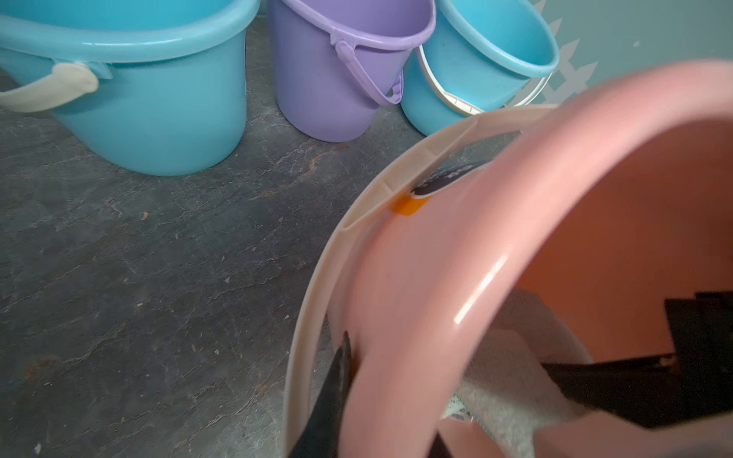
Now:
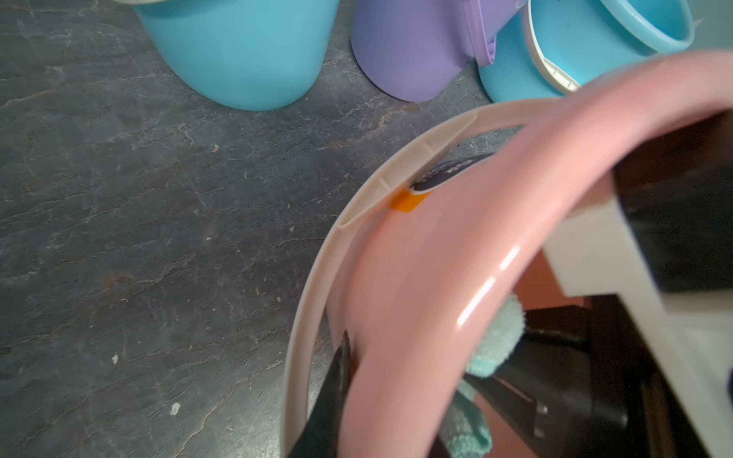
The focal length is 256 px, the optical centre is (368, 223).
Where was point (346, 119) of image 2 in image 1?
[277, 168]
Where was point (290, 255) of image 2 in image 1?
[227, 306]
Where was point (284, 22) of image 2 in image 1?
[184, 103]
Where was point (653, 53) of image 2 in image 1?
[527, 77]
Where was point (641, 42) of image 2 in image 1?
[512, 71]
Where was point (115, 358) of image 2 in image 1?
[37, 448]
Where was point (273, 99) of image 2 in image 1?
[198, 162]
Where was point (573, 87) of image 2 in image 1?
[475, 111]
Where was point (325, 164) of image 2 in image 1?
[258, 212]
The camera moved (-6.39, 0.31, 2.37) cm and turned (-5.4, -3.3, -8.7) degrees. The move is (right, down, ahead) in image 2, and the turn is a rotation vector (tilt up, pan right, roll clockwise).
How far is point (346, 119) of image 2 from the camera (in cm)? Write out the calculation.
In image 1: (277, 168)
Lens distortion: small
Without the rotation = (277, 168) rotated by (5.4, 3.3, 8.7) degrees = (302, 131)
Disparity in x = 302 - 346 = -44 px
Pixels from centre = 302 - 368 = -66 px
Depth = (focal length * move right - pixels from centre * move ahead) / disparity = (256 * (-6.39) - (-66) * 2.37) / (-44) = (-1635.84 - (-156.42)) / (-44) = -1479.42 / (-44) = 33.6 cm
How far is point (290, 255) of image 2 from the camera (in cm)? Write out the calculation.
In image 1: (227, 306)
Lens distortion: small
Without the rotation = (227, 306) rotated by (5.4, 3.3, 8.7) degrees = (240, 258)
Disparity in x = 240 - 290 = -50 px
Pixels from centre = 240 - 368 = -128 px
Depth = (focal length * move right - pixels from centre * move ahead) / disparity = (256 * (-6.39) - (-128) * 2.37) / (-50) = (-1635.84 - (-303.36)) / (-50) = -1332.48 / (-50) = 26.6 cm
